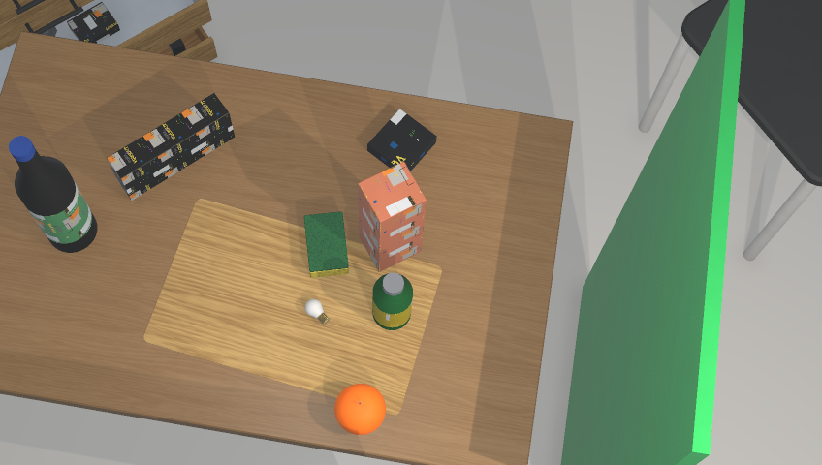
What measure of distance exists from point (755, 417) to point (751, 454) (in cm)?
8.2

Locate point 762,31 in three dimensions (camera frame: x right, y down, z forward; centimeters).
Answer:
(69.4, -39.7, 243.3)

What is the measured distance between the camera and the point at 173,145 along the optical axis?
1.844 meters

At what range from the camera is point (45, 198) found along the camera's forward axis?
1686mm

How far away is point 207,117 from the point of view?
186.2 cm

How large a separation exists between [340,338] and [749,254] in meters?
1.237

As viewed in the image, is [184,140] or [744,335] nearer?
[184,140]

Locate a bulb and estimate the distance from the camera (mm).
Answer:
[316, 311], 1824 mm

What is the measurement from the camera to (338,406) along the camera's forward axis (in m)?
1.741

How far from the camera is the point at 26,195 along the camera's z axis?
1684 millimetres

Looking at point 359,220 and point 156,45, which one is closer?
point 359,220

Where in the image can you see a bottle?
[392, 301]

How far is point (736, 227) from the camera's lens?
9.118 feet

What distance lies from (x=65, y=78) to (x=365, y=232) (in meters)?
0.568

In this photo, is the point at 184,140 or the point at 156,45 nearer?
the point at 184,140

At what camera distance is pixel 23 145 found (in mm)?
1602

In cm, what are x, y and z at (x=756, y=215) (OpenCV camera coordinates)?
(78.3, -3.8, 279.1)

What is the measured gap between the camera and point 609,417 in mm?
2031

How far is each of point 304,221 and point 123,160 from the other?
284mm
